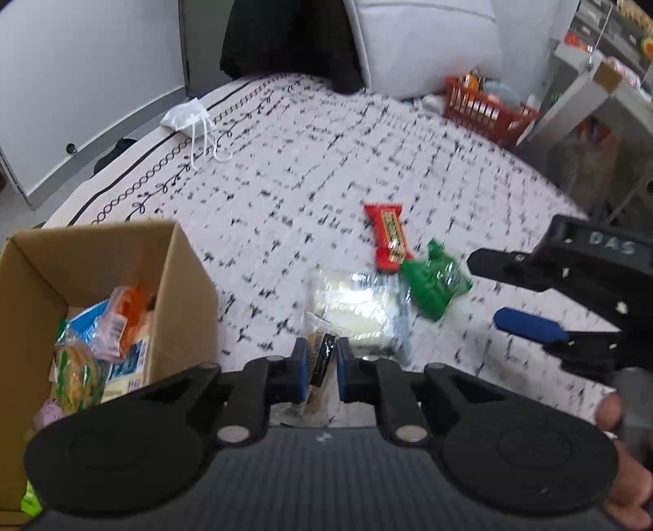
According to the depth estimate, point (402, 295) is 20.7 centimeters from the camera.
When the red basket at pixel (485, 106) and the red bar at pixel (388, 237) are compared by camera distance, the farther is the red basket.
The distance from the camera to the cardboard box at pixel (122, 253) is 14.8 centimeters.
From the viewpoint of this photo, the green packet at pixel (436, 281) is 20.4 centimeters away.
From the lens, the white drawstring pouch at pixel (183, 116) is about 28.7 centimeters away.
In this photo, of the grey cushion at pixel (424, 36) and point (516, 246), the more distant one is the grey cushion at pixel (424, 36).
